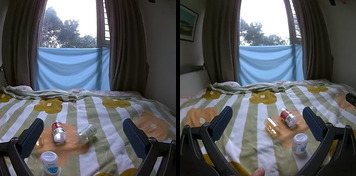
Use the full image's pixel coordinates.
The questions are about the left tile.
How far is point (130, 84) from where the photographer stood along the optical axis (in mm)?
1233

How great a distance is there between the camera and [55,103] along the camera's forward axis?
745mm

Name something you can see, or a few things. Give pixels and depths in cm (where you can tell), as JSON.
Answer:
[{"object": "white bottle", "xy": [50, 162], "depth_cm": 20.6}, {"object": "clear green-labelled bottle", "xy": [87, 133]}, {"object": "red-labelled bottle", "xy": [58, 132], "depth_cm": 37.5}, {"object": "cup", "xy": [41, 141], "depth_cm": 33.7}, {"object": "blanket", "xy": [113, 141], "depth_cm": 39.5}]

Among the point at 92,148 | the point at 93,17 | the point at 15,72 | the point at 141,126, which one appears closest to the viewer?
the point at 92,148

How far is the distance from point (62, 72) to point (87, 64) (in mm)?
358

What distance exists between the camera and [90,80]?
52.93 inches

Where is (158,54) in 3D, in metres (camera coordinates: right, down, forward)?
(0.876, -0.426, 0.881)

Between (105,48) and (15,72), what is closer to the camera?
(15,72)

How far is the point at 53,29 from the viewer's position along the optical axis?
1135mm

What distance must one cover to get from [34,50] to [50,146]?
112.7cm

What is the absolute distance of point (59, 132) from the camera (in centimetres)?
37.4

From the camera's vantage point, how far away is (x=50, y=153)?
24.0 centimetres

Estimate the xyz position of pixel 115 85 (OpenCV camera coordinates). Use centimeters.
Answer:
(35.9, -3.5, 121.7)

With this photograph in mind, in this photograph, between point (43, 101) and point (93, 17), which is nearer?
point (43, 101)

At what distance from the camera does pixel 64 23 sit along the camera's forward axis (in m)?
1.14

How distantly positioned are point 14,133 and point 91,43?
1.36 m

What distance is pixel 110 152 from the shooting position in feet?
1.07

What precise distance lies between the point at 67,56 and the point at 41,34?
542mm
